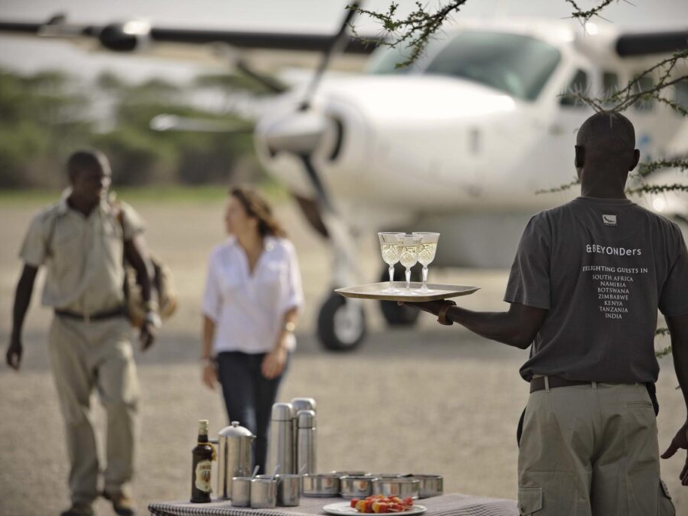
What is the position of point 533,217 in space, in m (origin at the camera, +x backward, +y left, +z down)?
(-6.83, -0.54, -0.12)

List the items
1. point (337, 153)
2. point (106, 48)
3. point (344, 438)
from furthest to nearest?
point (106, 48)
point (337, 153)
point (344, 438)

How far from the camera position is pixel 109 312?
12.5 m

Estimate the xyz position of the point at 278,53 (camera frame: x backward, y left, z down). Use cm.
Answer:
(-3369, 92, -286)

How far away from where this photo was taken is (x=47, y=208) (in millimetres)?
12757

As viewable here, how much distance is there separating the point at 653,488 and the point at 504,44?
67.4 ft

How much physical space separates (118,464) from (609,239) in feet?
19.9

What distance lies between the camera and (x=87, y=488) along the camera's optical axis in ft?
40.1

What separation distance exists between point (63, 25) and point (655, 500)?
2477 centimetres

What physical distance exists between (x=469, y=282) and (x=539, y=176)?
24794 mm

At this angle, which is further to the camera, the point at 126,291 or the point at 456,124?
the point at 456,124

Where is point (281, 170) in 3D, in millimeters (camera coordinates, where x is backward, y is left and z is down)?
(-26128, 679, -949)

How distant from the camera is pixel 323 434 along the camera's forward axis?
1752cm

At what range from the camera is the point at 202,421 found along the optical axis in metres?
9.24

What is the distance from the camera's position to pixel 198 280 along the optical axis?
51952 millimetres

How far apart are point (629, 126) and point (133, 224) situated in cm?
630

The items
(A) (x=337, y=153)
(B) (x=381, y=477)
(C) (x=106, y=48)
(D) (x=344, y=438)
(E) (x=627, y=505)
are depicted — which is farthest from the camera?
(C) (x=106, y=48)

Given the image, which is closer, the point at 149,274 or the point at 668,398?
the point at 149,274

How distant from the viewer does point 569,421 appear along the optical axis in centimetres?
671

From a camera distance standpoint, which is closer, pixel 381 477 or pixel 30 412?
pixel 381 477

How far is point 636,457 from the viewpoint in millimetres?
6742

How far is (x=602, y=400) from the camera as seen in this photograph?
264 inches

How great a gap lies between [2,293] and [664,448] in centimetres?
3167
